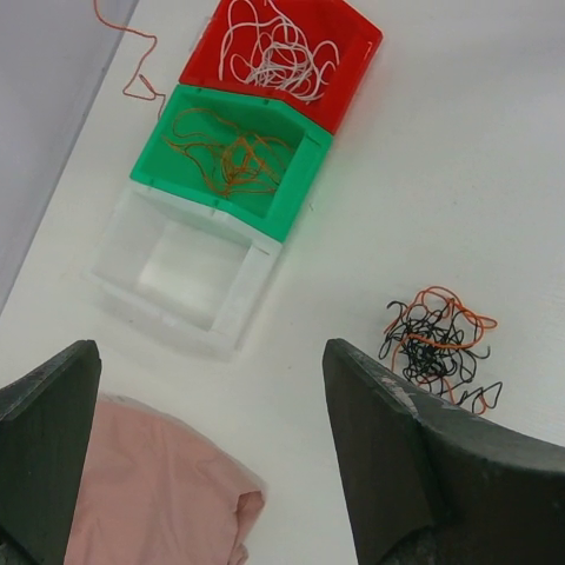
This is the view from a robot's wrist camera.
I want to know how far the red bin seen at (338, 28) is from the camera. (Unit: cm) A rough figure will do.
53 cm.

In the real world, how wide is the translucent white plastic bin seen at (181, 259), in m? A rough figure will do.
0.12 m.

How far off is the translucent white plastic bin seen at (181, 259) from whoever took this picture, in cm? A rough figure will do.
59 cm.

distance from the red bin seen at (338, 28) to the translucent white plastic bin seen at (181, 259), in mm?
298 mm.

